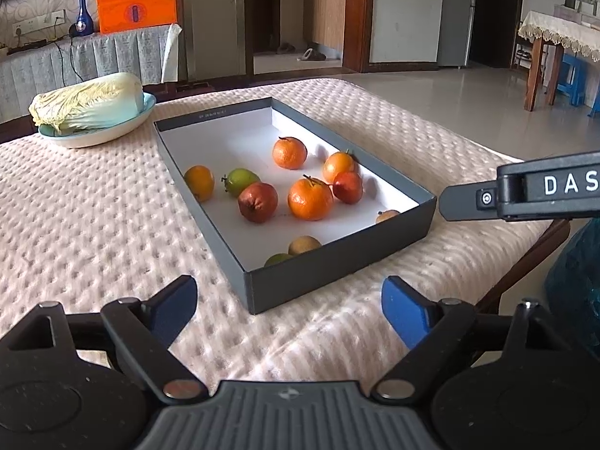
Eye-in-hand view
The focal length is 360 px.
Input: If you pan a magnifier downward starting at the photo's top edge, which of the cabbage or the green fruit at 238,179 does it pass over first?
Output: the cabbage
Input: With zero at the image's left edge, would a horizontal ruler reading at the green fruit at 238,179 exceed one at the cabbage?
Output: yes
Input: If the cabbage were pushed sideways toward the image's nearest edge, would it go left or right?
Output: left
